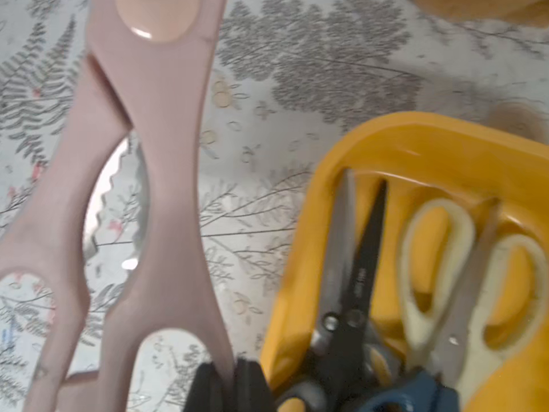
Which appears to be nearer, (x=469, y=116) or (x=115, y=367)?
(x=115, y=367)

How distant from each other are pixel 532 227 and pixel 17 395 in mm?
309

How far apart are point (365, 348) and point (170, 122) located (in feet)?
0.612

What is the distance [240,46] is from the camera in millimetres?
234

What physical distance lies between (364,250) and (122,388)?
0.161m

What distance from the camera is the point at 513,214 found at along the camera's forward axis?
0.238 metres

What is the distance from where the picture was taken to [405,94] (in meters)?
0.241

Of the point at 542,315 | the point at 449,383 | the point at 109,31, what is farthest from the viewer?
the point at 542,315

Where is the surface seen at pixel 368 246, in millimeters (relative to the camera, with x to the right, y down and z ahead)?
(50, 19, 225)

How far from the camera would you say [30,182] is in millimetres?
222

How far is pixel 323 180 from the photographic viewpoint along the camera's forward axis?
0.169 m

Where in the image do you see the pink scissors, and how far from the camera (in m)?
[148,119], 0.075 m

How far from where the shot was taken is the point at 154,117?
0.076 metres

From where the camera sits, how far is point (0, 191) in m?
0.220

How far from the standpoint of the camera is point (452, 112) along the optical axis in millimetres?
243

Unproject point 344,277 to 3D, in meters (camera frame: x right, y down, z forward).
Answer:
(0.036, 0.035, 0.222)

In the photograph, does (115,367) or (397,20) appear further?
(397,20)

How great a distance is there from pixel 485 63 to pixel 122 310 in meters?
0.251
